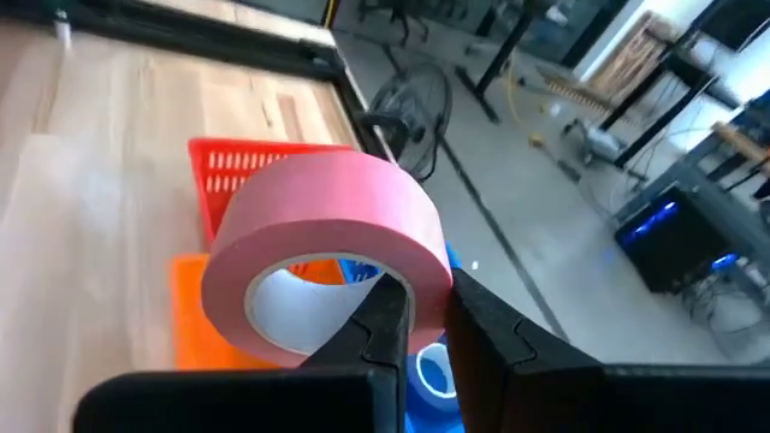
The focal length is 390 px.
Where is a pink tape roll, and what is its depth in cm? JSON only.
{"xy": [332, 205], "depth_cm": 8.4}
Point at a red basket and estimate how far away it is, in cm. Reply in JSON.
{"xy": [229, 160], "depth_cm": 33.5}
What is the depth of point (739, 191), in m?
2.46
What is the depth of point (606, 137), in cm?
331.9
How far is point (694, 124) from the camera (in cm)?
293.3
